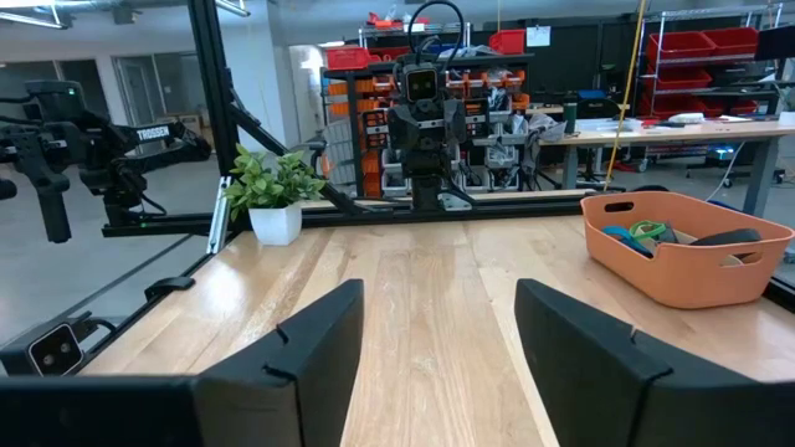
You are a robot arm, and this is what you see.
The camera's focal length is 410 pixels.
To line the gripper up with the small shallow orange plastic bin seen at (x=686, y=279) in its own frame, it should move 28.1 cm right and 13.9 cm down.
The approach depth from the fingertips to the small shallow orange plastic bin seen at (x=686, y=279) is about 26.8 cm.
